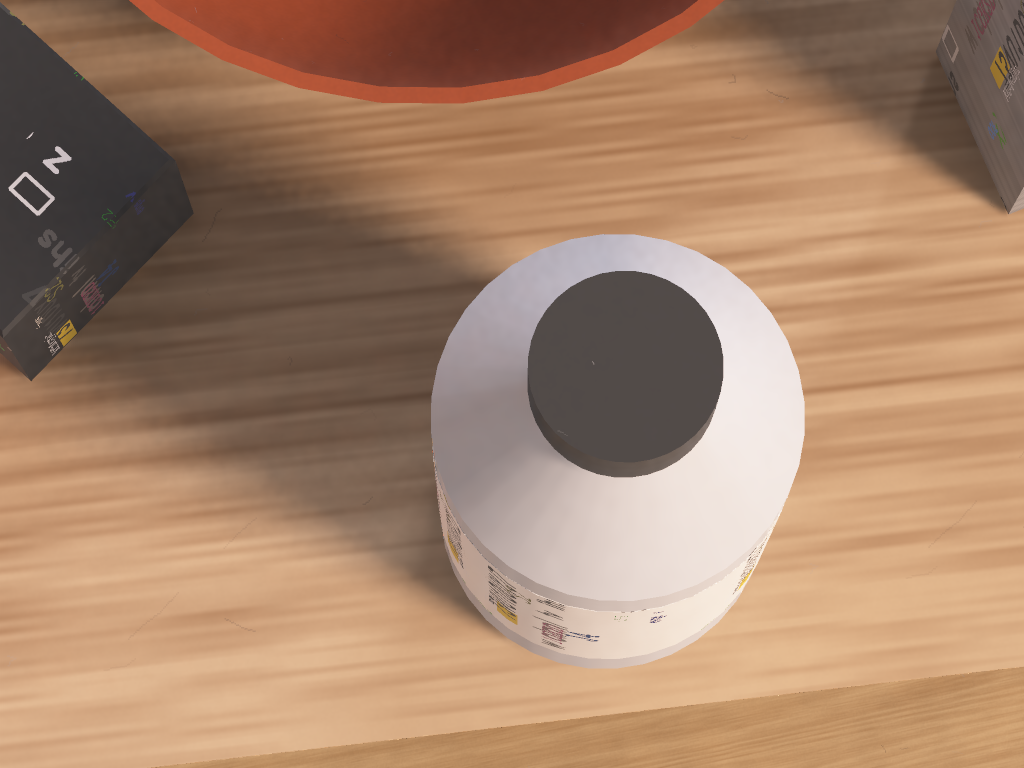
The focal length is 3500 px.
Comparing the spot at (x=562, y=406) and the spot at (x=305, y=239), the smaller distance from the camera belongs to the spot at (x=562, y=406).
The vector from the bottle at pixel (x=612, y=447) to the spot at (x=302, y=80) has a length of 12.6 cm.
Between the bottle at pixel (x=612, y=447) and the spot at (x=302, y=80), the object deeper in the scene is the spot at (x=302, y=80).
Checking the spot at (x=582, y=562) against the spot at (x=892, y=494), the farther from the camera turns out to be the spot at (x=892, y=494).
